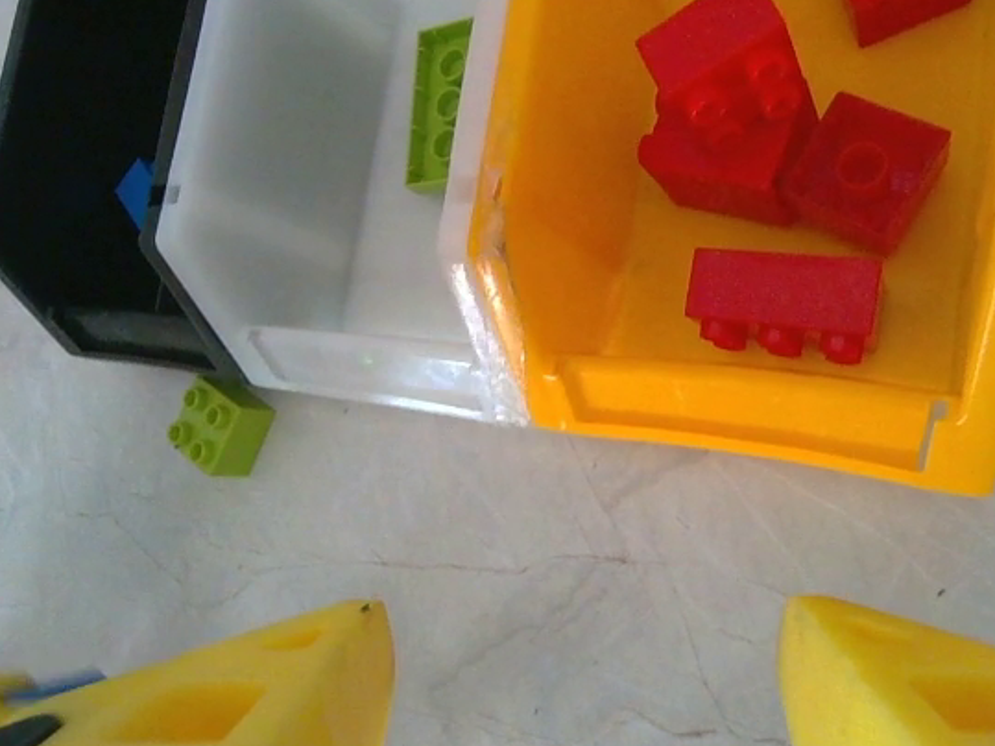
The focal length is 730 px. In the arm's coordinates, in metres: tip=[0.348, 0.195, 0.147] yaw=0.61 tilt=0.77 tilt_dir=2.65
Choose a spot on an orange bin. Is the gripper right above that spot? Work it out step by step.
Orange bin: at (765, 416)
Going straight down, the gripper lands at: (767, 568)
Error right in the picture ~ 0.010 m
Error up in the picture ~ 0.038 m
Picture right, in the arm's axes = (cos(yaw), sin(yaw)) = (cos(0.61), sin(0.61)) = (0.820, 0.573)
Picture up, in the arm's axes = (-sin(yaw), cos(yaw)) = (-0.573, 0.820)
Move = error right * picture right + error up * picture up = 0.010 * (0.820, 0.573) + 0.038 * (-0.573, 0.820) = (-0.014, 0.037) m
New position = tip + move = (0.348, 0.195) + (-0.014, 0.037) = (0.334, 0.232) m
Length of the move = sqrt((-0.014)**2 + 0.037**2) = 0.040 m
Lined up (within 0.02 m)? 0.040 >= 0.02, so no
